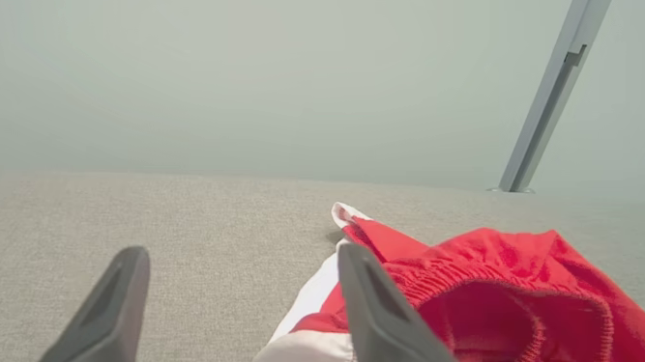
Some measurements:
The point at (517, 263) is how far from the camera in inches? Answer in JSON.
=> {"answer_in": 9.6}
Depth of the point at (41, 336) from the viewer in inches? Answer in JSON.
=> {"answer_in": 9.1}
Which is nearer in depth, the point at (34, 336) or the point at (112, 203)? Answer in JSON.
=> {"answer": "point at (34, 336)"}
Calculate the distance from the point at (7, 348) to the point at (124, 220). Report lengths in inches. Answer in JSON.
=> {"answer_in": 5.7}
Does the point at (124, 220) sit beyond the 30 inches mark from the camera? Answer in JSON.
=> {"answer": false}
Depth estimate for the point at (186, 149), please. Report lengths in inches. Answer in JSON.
=> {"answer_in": 30.0}
